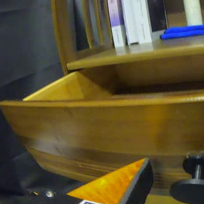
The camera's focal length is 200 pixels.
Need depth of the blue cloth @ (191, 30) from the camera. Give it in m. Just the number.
0.409
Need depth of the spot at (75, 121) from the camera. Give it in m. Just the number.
0.191
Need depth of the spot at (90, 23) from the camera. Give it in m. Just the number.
0.458
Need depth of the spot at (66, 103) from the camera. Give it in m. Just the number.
0.187
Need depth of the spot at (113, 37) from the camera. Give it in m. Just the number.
0.529
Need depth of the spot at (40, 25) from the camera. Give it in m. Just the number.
0.992
